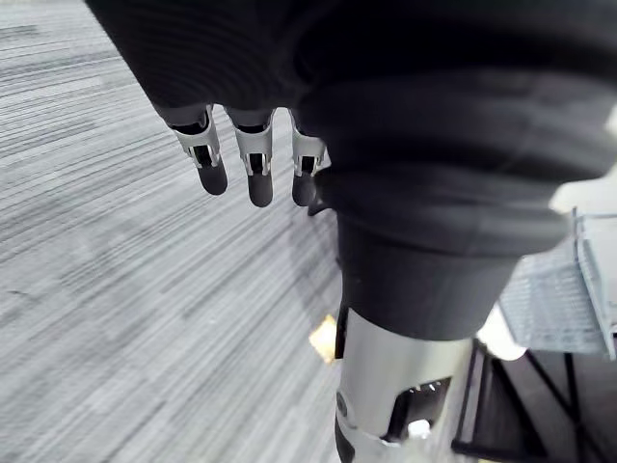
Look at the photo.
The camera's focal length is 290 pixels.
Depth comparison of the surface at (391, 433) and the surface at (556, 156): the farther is the surface at (391, 433).
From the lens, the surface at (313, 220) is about 87.9 cm away.
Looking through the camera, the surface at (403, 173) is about 6.5 cm away.
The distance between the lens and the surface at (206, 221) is 65.7 cm.
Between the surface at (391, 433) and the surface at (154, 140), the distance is 70.1 cm.
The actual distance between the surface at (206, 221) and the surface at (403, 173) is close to 65.0 cm.
